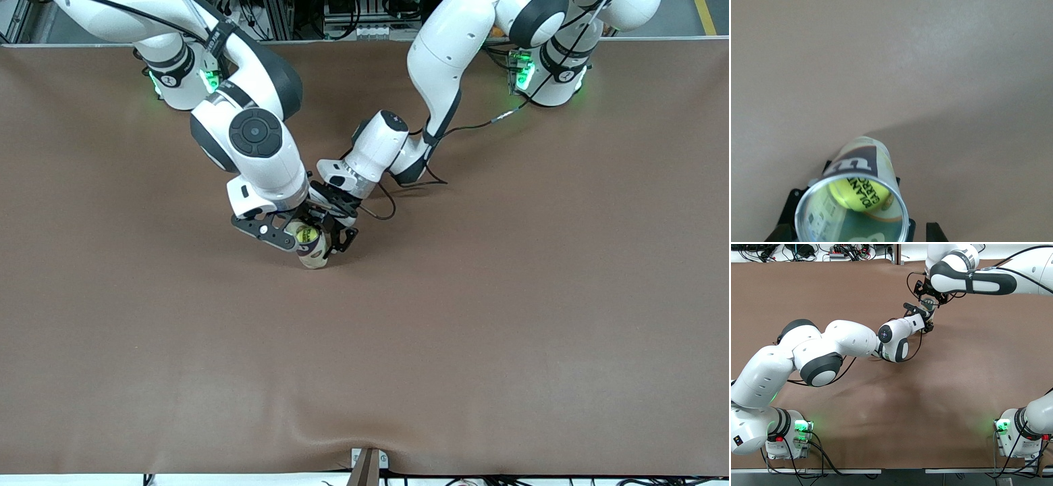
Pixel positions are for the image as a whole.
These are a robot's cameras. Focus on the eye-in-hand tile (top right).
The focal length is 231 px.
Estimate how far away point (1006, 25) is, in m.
0.32
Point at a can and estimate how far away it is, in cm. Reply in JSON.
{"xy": [852, 238], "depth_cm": 18.3}
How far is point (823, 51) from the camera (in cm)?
32.4
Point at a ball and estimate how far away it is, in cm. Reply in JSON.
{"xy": [859, 194], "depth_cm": 20.2}
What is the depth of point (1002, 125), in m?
0.34
